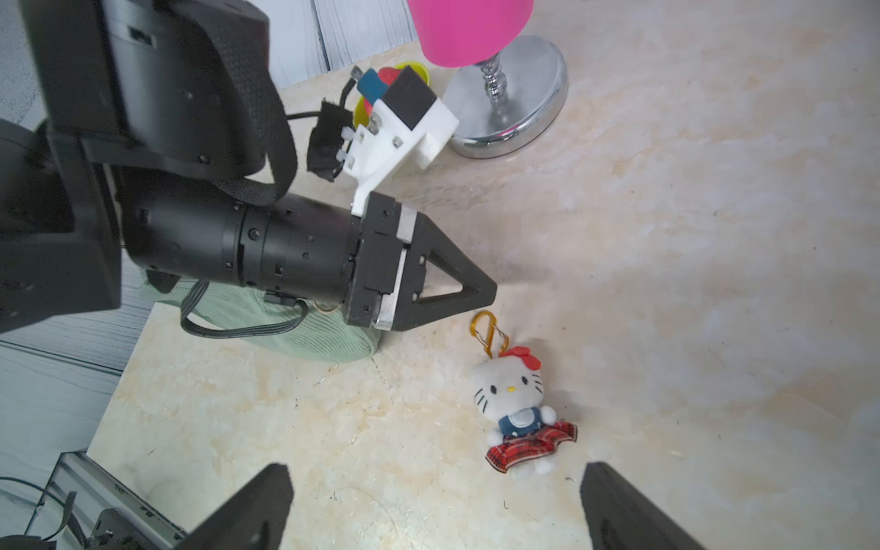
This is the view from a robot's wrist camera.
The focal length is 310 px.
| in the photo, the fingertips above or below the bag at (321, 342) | below |
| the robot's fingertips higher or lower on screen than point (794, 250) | lower |
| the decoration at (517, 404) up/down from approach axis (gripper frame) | down by 7.5 centimetres |
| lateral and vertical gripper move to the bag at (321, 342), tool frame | left by 11.0 centimetres, down by 8.5 centimetres |
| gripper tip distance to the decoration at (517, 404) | 13.4 centimetres |
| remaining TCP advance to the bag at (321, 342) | 17.7 centimetres |
